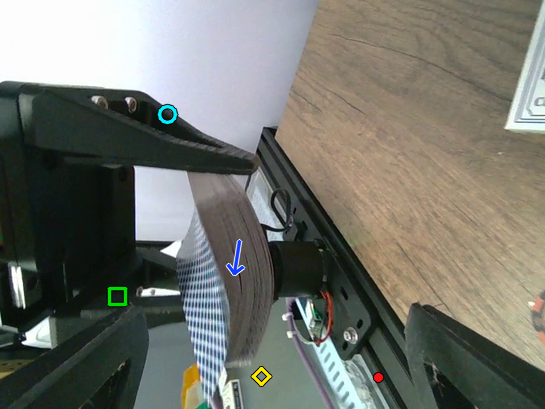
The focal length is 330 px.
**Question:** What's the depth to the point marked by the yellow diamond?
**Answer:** In this image, the depth of the point marked by the yellow diamond is roughly 538mm.

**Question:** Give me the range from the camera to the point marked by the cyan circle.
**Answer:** The point marked by the cyan circle appears at a camera distance of 152mm.

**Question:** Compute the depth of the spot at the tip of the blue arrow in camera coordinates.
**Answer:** From the lens, the spot at the tip of the blue arrow is about 98mm away.

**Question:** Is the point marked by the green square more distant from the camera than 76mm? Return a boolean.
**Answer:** true

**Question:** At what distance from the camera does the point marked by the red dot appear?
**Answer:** The point marked by the red dot appears at a camera distance of 301mm.

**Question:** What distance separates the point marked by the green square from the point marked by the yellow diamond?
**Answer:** Between the point marked by the green square and the point marked by the yellow diamond, the distance is 459mm.

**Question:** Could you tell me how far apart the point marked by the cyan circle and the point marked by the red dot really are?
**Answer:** The direct distance between the point marked by the cyan circle and the point marked by the red dot works out to 288mm.

